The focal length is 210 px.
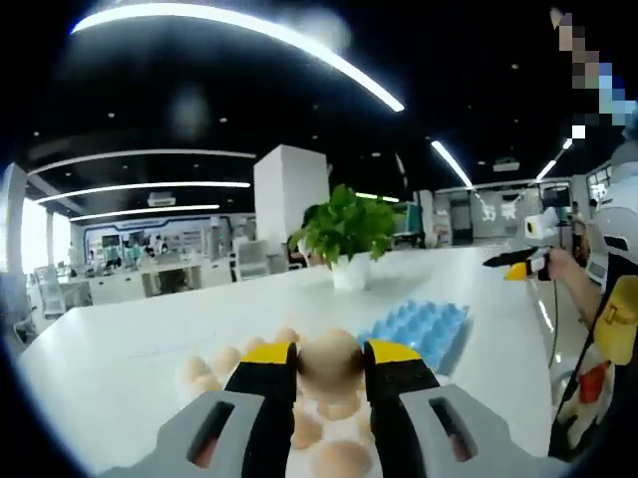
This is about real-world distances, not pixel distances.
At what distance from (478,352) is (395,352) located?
0.143 metres

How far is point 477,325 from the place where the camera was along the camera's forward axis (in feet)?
0.625

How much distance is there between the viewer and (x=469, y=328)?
0.624 feet

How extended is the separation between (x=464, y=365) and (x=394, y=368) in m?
0.125

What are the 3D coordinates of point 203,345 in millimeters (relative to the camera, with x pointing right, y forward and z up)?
(-134, 183, -112)

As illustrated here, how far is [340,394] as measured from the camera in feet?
0.299

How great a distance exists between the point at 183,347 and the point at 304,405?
164 mm

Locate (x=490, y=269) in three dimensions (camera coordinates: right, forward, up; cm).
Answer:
(38.4, 38.1, -6.2)

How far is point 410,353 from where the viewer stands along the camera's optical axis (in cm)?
8.3

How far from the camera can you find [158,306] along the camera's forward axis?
0.255 m

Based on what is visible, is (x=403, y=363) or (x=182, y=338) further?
(x=182, y=338)

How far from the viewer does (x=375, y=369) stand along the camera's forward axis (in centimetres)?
7.8

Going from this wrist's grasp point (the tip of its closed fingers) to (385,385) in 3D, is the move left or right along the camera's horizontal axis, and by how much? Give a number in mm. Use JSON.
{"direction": "right", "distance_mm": 25}

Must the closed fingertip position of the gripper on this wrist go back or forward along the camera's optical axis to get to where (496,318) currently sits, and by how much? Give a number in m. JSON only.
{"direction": "forward", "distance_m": 0.068}

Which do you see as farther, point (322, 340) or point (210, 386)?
point (210, 386)

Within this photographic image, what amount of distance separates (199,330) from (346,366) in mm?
209

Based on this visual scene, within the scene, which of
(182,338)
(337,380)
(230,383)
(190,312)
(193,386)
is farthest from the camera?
(190,312)

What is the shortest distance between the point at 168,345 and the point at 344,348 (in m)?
0.209

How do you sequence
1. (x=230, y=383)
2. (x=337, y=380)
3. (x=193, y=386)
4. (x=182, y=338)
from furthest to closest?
(x=182, y=338) > (x=193, y=386) > (x=337, y=380) > (x=230, y=383)

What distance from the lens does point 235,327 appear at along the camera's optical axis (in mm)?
229

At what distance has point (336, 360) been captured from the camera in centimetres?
9.2

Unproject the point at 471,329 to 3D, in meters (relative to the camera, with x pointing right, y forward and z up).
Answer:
(0.166, 0.187, -0.099)

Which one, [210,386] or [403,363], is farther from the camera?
[210,386]

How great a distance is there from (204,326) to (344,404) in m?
0.211

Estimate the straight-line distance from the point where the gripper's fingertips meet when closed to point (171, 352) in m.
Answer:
0.179

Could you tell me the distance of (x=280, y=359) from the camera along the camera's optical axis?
3.27 inches

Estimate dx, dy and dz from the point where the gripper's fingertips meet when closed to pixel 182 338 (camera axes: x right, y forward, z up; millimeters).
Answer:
(-166, 63, -62)
